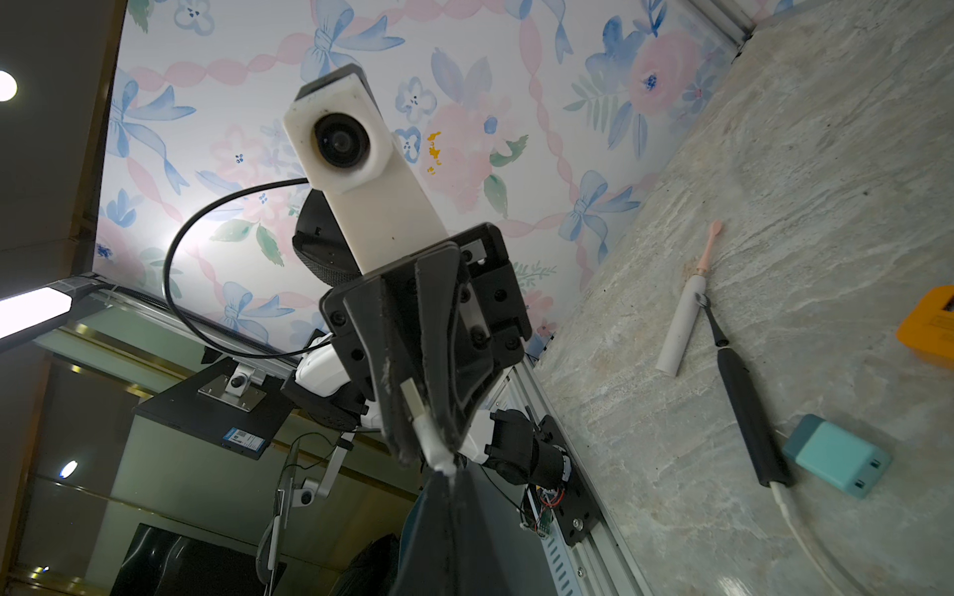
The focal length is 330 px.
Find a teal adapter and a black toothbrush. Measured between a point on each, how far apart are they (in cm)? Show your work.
Teal adapter: pixel (823, 448), depth ≈ 27.1 cm
Black toothbrush: pixel (766, 458), depth ≈ 30.4 cm
Offset in the image plane ≈ 2.7 cm
Depth offset = 30.4 − 27.1 = 3.3 cm
Distance = √(offset in the image plane² + depth offset²) = √(2.7² + 3.3²) = 4.3 cm
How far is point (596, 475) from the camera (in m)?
0.486
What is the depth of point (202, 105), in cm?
58.8
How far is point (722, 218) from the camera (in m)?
0.477
